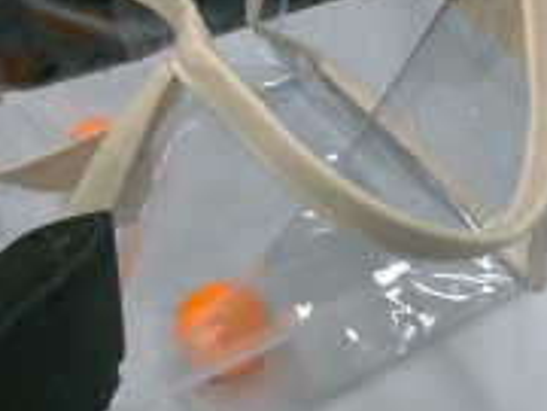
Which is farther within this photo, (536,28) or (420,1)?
(420,1)

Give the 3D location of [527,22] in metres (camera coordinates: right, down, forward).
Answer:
(0.066, -0.047, 0.165)

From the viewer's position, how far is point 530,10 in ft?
0.539

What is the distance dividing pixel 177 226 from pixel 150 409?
0.100m

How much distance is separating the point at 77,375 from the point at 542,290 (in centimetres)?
28.1

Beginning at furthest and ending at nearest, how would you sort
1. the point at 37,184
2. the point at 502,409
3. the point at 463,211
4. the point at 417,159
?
1. the point at 417,159
2. the point at 463,211
3. the point at 502,409
4. the point at 37,184

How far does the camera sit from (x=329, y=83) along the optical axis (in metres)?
0.416

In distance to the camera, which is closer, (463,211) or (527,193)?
(527,193)

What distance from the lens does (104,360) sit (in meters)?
0.086

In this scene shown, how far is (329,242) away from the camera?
34.3cm

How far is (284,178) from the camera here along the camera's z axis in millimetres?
135

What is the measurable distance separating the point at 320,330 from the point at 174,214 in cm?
10.6

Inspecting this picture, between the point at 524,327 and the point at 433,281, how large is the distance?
4.8 centimetres

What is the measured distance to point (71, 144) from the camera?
0.614 ft

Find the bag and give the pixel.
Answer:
[390,65]

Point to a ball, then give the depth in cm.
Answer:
(220, 324), 28.4 cm

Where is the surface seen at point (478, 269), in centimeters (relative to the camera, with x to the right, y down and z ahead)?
(10.4, 3.2, 32.4)

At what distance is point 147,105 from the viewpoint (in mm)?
156

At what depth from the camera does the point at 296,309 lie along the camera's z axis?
0.319m
